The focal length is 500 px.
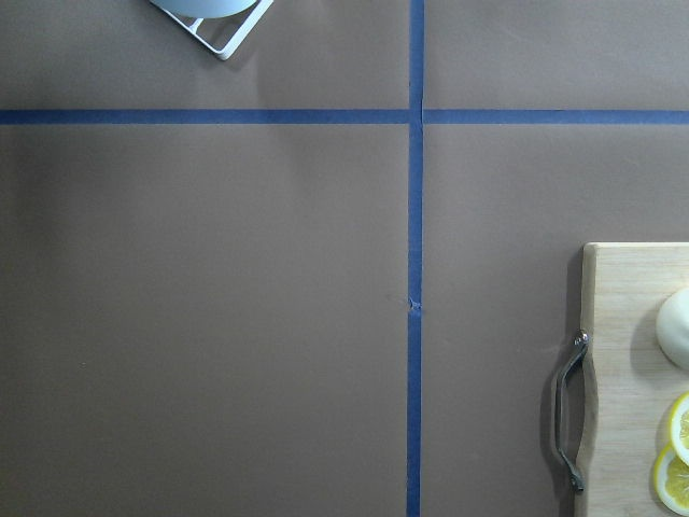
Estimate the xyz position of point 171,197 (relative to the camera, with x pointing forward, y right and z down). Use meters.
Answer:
(0.350, -0.121, -0.045)

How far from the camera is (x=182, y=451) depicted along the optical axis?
361 mm

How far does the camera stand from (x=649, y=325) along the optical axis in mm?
346

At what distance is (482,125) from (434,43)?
6.6cm

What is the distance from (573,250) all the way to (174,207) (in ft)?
0.929

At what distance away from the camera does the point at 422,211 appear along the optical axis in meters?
0.354

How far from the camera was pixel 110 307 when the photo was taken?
0.354m

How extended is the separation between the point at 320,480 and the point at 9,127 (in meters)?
0.332

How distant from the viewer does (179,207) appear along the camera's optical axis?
35.0 cm

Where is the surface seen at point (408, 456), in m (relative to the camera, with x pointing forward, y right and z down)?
(0.365, 0.046, 0.142)

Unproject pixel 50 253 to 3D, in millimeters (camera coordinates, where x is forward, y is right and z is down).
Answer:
(351, -207, -5)

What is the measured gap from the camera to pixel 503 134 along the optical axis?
1.151 feet

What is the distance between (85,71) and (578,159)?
0.348m

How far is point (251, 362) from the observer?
1.176ft

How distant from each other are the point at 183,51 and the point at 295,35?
7.8cm

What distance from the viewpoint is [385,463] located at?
0.364 metres

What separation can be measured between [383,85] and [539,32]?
0.375 feet

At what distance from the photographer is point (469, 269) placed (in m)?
0.357
